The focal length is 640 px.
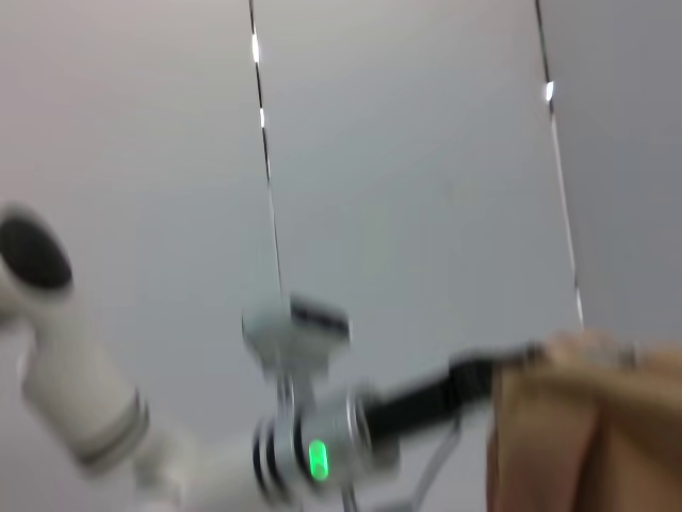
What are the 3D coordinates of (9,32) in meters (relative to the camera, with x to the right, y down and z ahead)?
(-0.413, -0.274, 0.791)

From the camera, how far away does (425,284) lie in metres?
0.85

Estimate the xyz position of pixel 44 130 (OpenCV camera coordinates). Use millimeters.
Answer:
(-368, -153, 788)

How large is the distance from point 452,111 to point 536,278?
0.832 ft

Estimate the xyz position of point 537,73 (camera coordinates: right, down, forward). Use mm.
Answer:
(262, -256, 901)

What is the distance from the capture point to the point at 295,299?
2.686 ft

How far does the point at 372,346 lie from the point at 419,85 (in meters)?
0.35

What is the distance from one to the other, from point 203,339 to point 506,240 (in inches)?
16.51

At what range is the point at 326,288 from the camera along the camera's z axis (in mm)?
827

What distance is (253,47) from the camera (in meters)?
0.84

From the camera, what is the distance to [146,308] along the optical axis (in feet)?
2.58

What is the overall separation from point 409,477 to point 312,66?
1.784ft

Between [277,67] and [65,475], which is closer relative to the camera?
[65,475]

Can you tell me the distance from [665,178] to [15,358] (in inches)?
30.28

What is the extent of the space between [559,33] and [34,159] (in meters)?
0.69

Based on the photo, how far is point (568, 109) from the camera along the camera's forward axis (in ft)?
2.86

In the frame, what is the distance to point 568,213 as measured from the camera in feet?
2.91

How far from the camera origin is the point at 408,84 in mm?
869

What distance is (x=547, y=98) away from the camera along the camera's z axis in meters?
0.90

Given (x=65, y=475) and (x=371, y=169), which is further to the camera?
(x=371, y=169)
